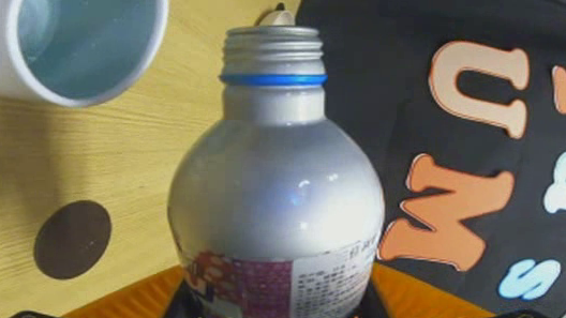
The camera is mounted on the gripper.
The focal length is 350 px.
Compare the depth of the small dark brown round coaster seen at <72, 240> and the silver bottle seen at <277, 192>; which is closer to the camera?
silver bottle
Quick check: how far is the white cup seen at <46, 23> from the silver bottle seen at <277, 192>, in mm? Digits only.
186
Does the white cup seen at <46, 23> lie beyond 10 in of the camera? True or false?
False
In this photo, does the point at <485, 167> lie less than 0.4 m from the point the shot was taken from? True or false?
False
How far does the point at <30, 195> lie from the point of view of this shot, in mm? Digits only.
203
